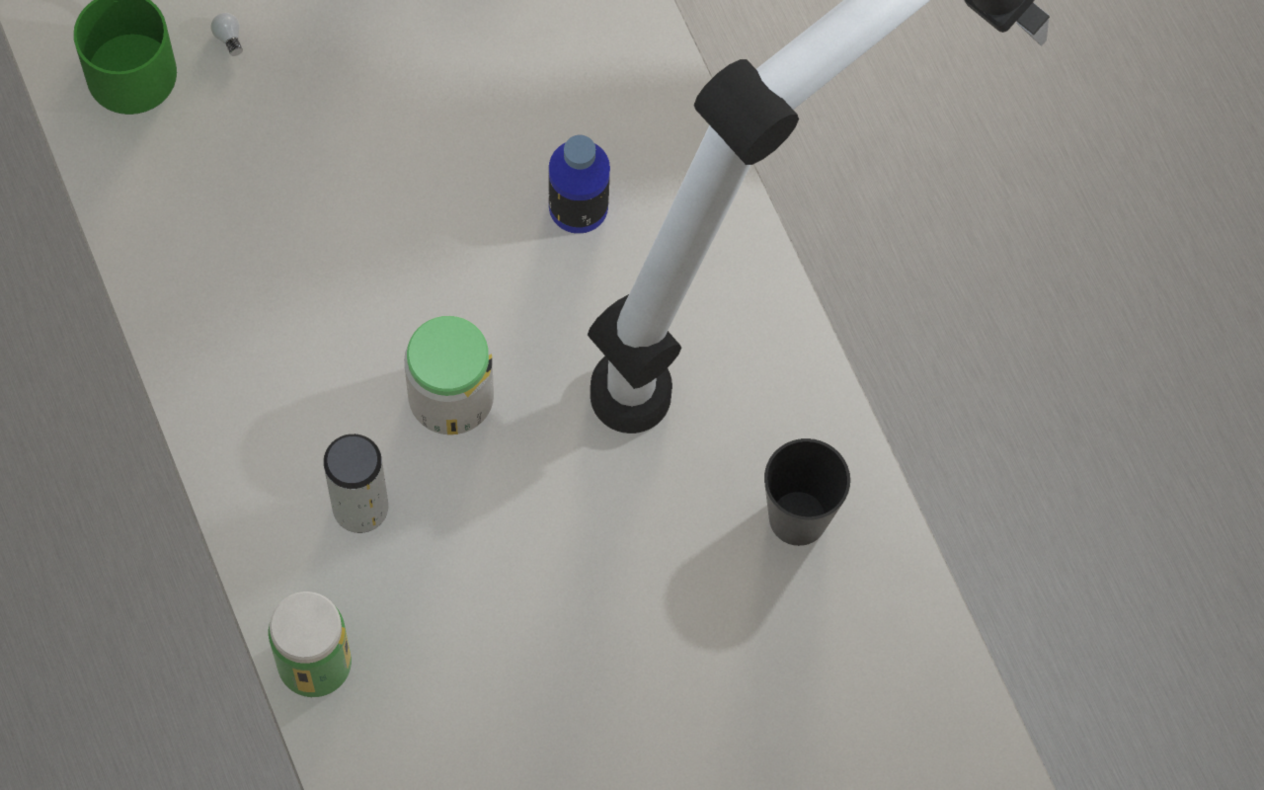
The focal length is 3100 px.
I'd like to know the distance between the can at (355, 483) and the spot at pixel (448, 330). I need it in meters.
Roughly 0.18 metres.
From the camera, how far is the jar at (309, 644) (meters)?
Roughly 2.75 metres.
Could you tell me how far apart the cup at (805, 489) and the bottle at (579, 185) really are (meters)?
Roughly 0.36 metres.
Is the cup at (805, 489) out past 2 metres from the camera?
Yes.
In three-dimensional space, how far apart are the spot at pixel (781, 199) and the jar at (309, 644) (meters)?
Roughly 1.47 metres.
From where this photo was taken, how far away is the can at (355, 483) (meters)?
Roughly 2.79 metres.
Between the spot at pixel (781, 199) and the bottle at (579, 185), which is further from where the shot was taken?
The spot at pixel (781, 199).
